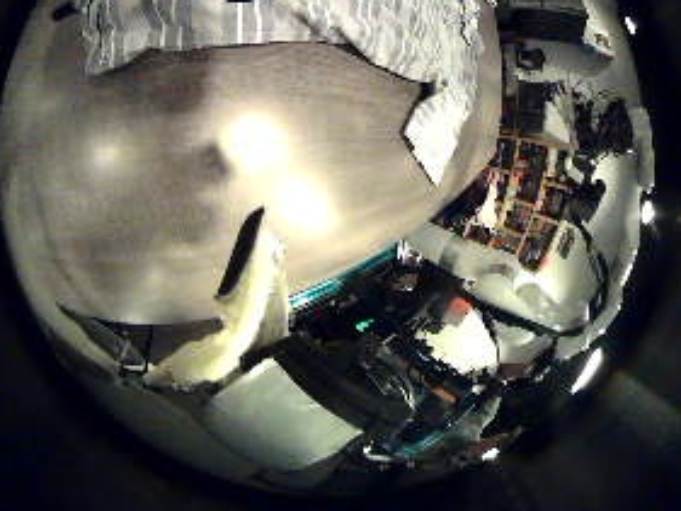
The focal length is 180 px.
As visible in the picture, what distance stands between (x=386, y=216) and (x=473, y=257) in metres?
0.27

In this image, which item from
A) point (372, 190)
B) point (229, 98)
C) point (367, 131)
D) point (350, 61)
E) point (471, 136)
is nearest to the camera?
point (229, 98)

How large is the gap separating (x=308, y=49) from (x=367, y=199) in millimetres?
184

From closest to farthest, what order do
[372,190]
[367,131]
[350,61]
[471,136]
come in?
[350,61]
[367,131]
[372,190]
[471,136]

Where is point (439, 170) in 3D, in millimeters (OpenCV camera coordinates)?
(190, -140, 295)

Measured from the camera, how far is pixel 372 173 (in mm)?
207

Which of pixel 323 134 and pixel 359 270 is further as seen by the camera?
pixel 359 270

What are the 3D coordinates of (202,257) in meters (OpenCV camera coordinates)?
(-0.126, 0.015, 0.153)

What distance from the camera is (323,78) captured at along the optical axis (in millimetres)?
107

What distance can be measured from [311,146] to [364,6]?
0.16 metres

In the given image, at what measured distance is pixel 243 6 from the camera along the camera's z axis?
0.03m

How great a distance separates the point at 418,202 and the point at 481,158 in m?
0.41

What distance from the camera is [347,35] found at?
0.07 meters

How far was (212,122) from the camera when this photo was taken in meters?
0.09

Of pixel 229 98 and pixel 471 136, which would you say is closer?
pixel 229 98

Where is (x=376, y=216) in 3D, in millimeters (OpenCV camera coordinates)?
(52, -52, 260)

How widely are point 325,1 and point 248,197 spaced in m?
0.19

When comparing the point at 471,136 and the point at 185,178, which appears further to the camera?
the point at 471,136

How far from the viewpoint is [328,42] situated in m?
0.08

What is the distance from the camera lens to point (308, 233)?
206 mm

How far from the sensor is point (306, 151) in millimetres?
145

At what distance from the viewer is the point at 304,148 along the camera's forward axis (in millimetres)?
142

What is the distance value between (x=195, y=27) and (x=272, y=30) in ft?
0.19
